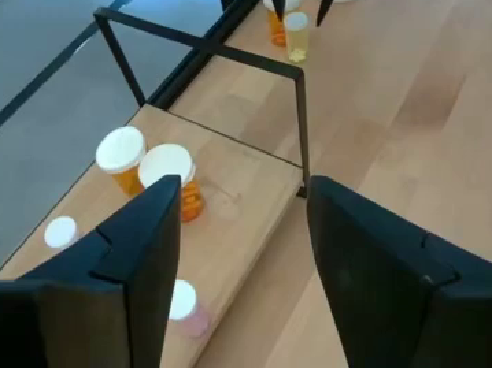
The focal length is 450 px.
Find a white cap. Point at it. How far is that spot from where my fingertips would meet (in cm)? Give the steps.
Where the fingertips would meet: pixel (245, 203), depth: about 11.0 cm
White cap: pixel (119, 149), depth: about 37.9 cm
Forward = object depth - fingertip depth = 37.9 - 11.0 = 26.9 cm
Right of the fingertips: about -8.2 cm
Down from the fingertips: about 0.1 cm
Distance = sqrt(forward^2 + right^2 + down^2) = sqrt(26.9^2 + (-8.2)^2 + 0.1^2) = 28.1 cm
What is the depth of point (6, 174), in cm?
167.1
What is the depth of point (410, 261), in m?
0.07
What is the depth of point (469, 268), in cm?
6.4
